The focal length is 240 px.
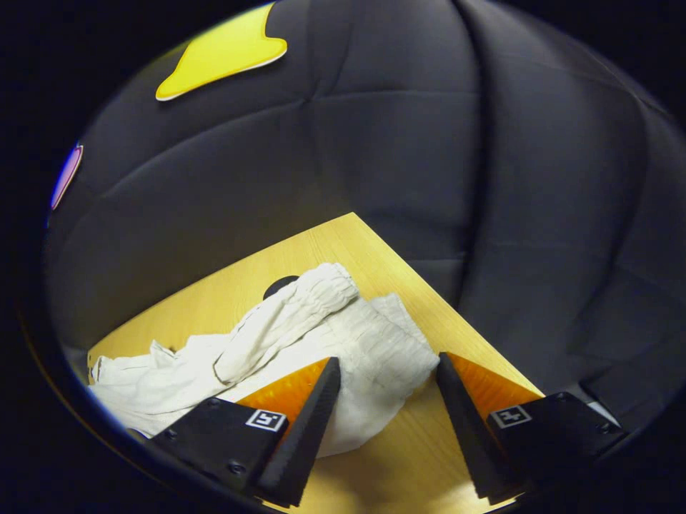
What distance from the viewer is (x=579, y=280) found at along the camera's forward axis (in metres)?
0.261

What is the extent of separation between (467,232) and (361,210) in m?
0.204

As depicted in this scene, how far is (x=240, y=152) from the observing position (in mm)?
252

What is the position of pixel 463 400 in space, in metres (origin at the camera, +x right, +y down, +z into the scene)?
(0.048, 0.071, 0.070)

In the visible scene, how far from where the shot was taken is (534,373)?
0.375 metres

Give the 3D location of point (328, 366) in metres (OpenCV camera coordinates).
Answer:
(-0.011, 0.075, 0.124)

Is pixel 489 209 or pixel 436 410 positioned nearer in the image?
pixel 436 410

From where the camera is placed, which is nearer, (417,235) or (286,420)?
(286,420)

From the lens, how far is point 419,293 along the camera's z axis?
218 mm

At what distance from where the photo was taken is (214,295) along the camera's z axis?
1.033 ft

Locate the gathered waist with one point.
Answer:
(355, 335)

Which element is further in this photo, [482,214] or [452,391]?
[482,214]

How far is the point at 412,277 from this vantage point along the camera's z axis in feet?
0.793

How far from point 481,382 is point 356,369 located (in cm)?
7.9

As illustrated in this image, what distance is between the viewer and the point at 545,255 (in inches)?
11.22

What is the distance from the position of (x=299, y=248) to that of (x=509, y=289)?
1.353 ft

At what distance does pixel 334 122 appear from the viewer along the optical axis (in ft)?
0.873

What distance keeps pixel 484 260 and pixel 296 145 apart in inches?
15.50
